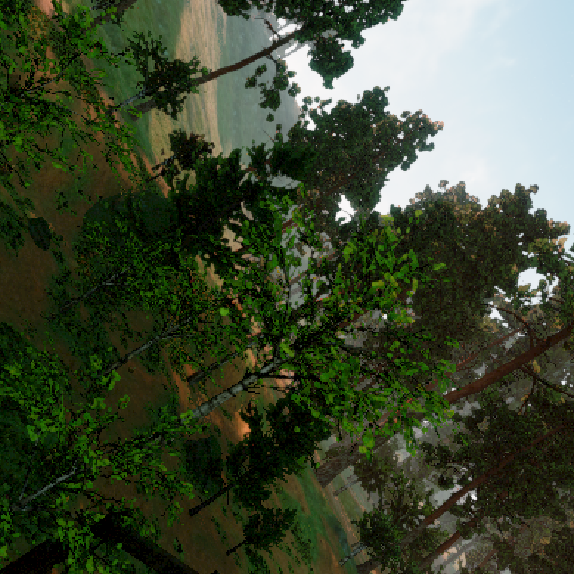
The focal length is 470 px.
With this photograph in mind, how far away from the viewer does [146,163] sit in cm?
3939

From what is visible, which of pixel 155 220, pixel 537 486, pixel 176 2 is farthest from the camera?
pixel 176 2

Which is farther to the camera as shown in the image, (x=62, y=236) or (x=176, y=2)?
(x=176, y=2)

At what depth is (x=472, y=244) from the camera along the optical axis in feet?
169

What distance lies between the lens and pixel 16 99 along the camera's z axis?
39.2 ft

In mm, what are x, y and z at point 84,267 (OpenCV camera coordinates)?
(-11059, -1116, 25965)

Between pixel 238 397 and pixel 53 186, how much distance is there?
22.1m

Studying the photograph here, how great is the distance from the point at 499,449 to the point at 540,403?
6.40 metres

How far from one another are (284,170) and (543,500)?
128 feet

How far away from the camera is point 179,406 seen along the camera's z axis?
85.5 feet

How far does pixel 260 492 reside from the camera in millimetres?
22312

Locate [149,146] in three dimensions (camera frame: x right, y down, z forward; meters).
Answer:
(-12.88, -13.30, 44.11)

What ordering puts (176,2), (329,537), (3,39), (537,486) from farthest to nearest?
(176,2)
(537,486)
(329,537)
(3,39)

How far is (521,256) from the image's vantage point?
176 ft

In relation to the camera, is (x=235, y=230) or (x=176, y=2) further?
(x=176, y=2)

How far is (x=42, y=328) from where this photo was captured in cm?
1828

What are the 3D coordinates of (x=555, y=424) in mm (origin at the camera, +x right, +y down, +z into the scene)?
(25727, 13009, 45465)

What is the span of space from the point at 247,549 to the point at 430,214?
36.3 m

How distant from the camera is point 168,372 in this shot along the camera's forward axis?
28259mm

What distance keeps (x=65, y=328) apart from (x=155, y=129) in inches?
1362

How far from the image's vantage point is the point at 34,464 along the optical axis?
43.0 feet

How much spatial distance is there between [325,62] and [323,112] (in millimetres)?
10116

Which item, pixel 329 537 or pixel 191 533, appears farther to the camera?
pixel 329 537
